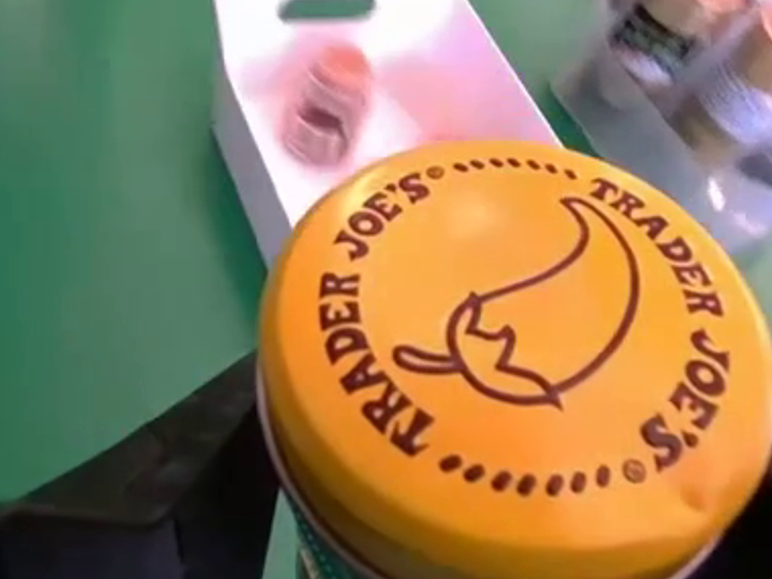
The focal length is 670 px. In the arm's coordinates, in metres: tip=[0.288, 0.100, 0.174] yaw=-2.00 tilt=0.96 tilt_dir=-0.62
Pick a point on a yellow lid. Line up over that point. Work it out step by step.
Yellow lid: at (520, 357)
Going straight down, the gripper lands at: (448, 376)
Gap right in the image ~ -0.008 m, ignoring height (the point only appears right of the landing spot because of the viewpoint)
Gap up in the image ~ -0.016 m, ignoring height (the point only appears above the landing spot because of the viewpoint)
Image right, in the arm's axes = (cos(yaw), sin(yaw)) = (cos(-2.00), sin(-2.00)) = (-0.416, -0.909)
Image up, in the arm's axes = (-sin(yaw), cos(yaw)) = (0.909, -0.416)
Move = gap right * image right + gap up * image up = -0.008 * (-0.416, -0.909) + (-0.016) * (0.909, -0.416) = (-0.011, 0.014) m
New position = tip + move = (0.288, 0.100) + (-0.011, 0.014) = (0.277, 0.114) m
Length of the move = sqrt((-0.011)**2 + 0.014**2) = 0.018 m
Lined up to begin with (within 0.02 m)? 0.018 < 0.02, so yes
